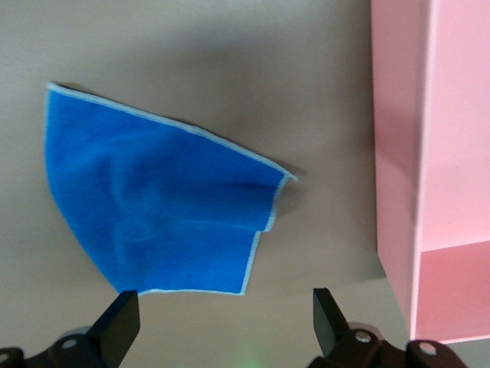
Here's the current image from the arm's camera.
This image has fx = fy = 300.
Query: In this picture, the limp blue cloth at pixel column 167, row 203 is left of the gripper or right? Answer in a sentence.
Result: To bring the tool in line with the limp blue cloth at pixel column 167, row 203, nudge it left.
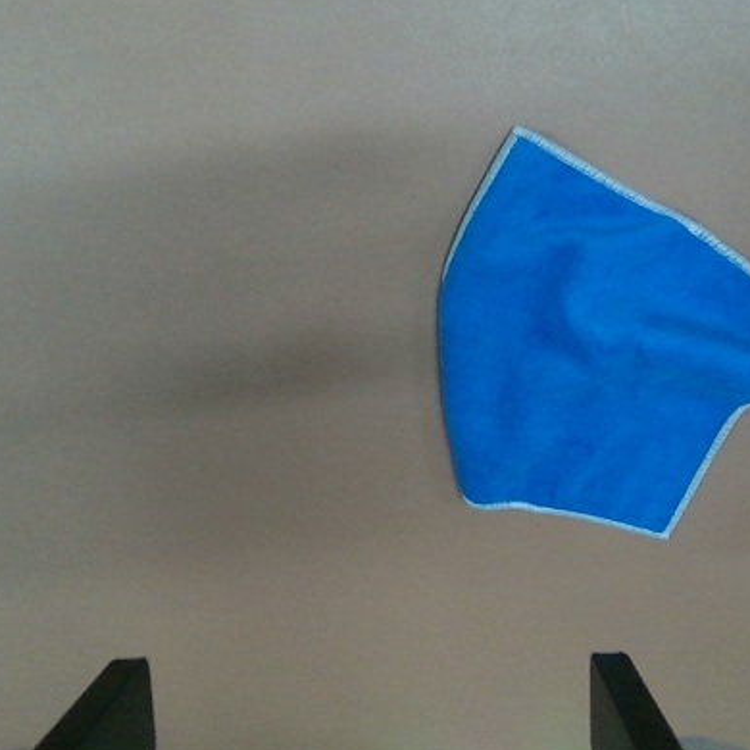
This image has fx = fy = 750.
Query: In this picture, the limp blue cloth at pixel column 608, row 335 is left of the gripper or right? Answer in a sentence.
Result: To bring the tool in line with the limp blue cloth at pixel column 608, row 335, nudge it right.
